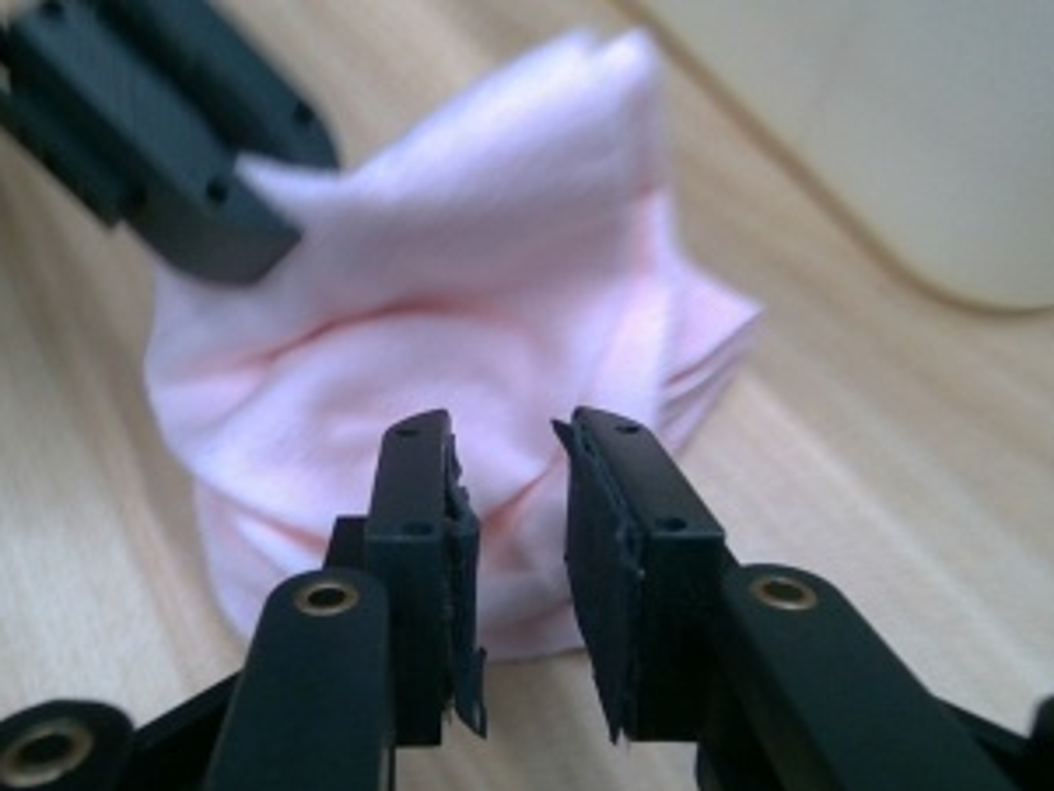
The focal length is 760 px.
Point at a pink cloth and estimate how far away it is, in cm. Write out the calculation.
Pixel: (460, 351)
Edges: (372, 160), (565, 648)
Size in the image = sqrt((565 - 372)**2 + (648 - 160)**2) = 525 px
Real size ~ 7.0 cm
Depth = focal length * real size / size in the image = 760 * 7.0 / 525 = 10.1 cm
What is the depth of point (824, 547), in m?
0.127
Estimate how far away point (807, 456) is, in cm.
13.6
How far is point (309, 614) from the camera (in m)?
0.062
